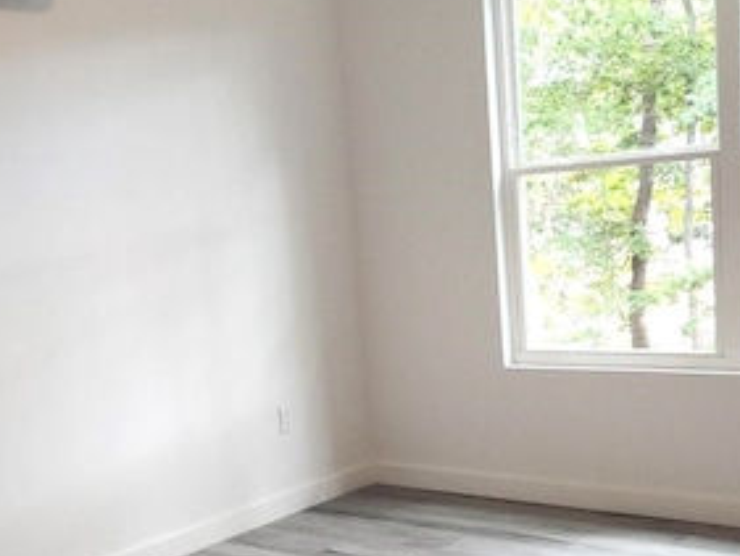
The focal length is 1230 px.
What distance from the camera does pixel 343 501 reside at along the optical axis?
502 cm

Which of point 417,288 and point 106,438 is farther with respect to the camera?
point 417,288

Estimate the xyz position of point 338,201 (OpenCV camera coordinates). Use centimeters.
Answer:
(-14, -31, 517)

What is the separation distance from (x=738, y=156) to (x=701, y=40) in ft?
1.37

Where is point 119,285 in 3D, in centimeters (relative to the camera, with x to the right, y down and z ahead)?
(-86, 3, 419)

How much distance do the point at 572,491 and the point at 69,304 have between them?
205 centimetres

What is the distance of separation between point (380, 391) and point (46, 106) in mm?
1989

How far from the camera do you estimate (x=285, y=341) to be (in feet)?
16.1

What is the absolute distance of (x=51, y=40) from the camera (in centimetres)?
398

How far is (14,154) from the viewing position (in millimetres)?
3850

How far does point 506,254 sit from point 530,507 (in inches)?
38.8

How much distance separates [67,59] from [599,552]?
240 centimetres

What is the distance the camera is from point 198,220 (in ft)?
14.8

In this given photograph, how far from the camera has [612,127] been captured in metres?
4.64

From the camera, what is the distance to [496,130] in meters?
4.84

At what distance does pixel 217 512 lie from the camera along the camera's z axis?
4562 mm

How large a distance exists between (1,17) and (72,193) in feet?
1.93

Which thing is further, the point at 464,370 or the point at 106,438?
the point at 464,370

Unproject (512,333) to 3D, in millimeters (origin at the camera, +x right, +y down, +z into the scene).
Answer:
(555, 223, 4937)

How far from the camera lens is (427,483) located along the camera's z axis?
16.9ft
